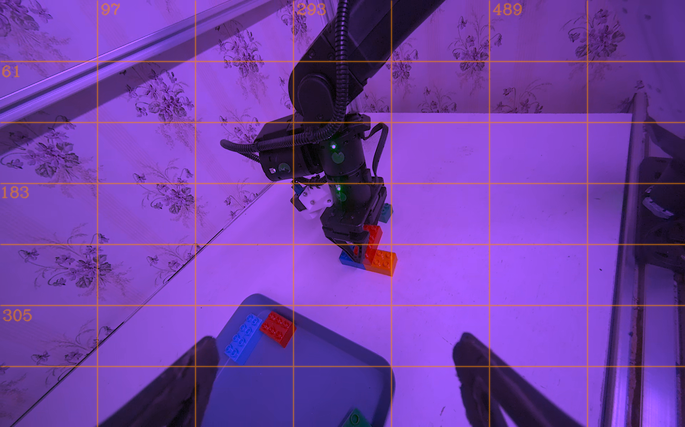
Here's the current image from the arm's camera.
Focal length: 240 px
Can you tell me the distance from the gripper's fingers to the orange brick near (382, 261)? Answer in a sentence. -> The straight-line distance between the gripper tips and the orange brick near (382, 261) is 31 centimetres.
